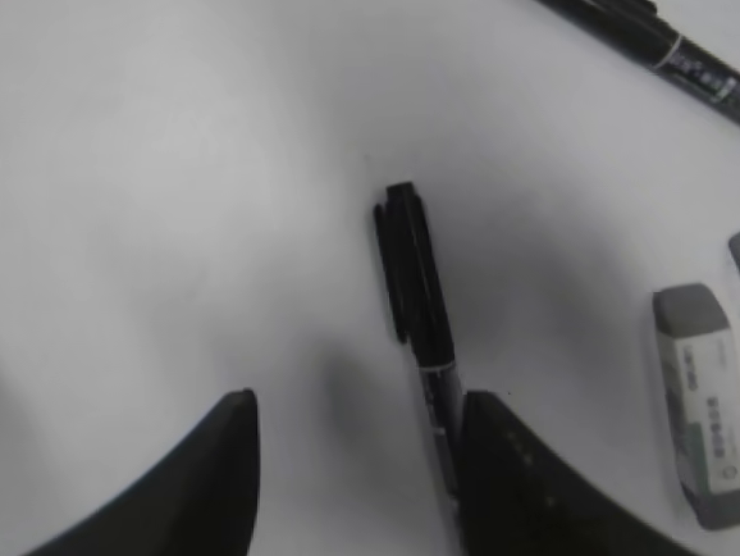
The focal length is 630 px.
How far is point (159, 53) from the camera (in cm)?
16.5
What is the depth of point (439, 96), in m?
0.168
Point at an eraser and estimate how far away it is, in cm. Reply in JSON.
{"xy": [695, 340], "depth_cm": 17.5}
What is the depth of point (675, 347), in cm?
17.2
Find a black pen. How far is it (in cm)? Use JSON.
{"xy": [613, 10], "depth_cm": 16.1}
